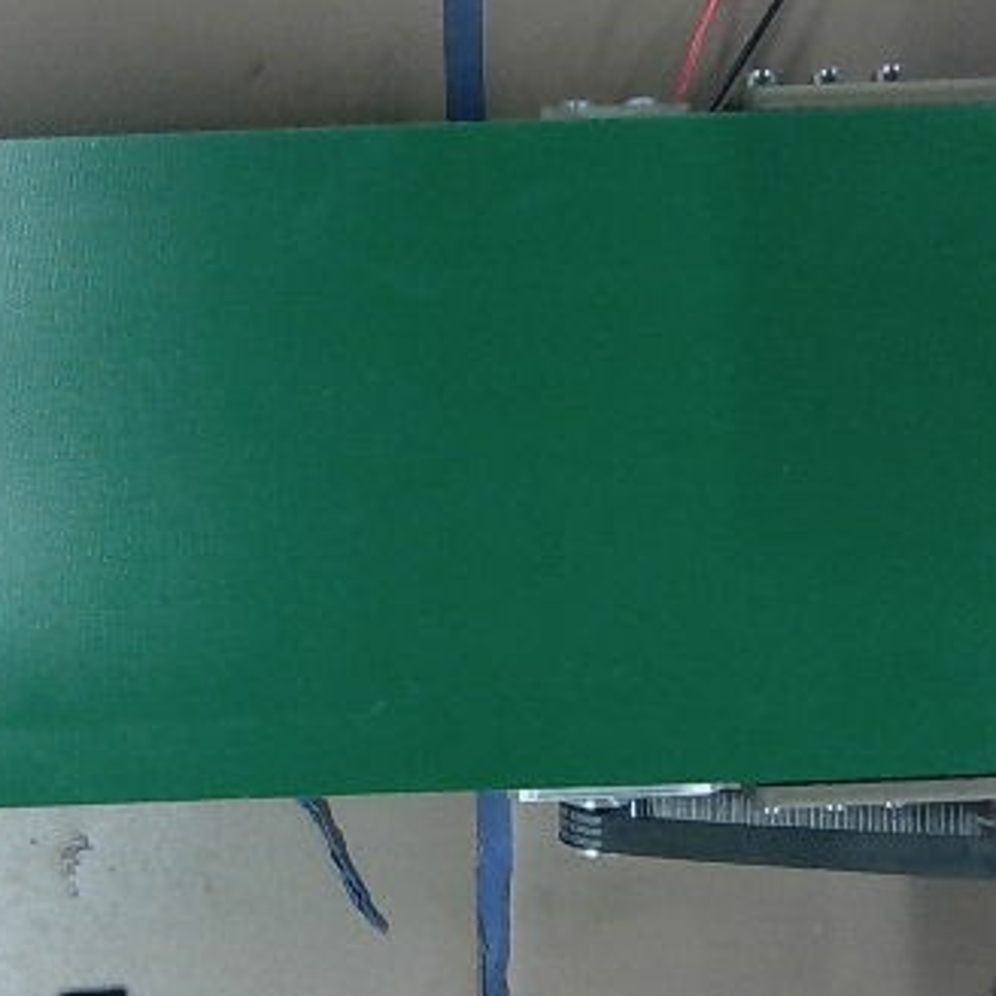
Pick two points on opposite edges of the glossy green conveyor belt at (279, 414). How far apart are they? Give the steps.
Physical span ~ 14.7 cm
Endpoints: (271, 134), (291, 789)
Span in pixels = sqrt((291 - 271)**2 + (789 - 134)**2) = 655 px
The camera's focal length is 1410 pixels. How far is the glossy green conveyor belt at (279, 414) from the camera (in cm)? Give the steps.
Distance = focal length * physical span / span in pixels = 1410 * 14.7 / 655 = 31.6 cm
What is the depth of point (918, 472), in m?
0.32
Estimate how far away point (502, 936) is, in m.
0.40
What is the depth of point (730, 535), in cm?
31.9
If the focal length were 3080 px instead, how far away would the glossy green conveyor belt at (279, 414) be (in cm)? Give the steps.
Distance = focal length * physical span / span in pixels = 3080 * 14.7 / 655 = 69.1 cm
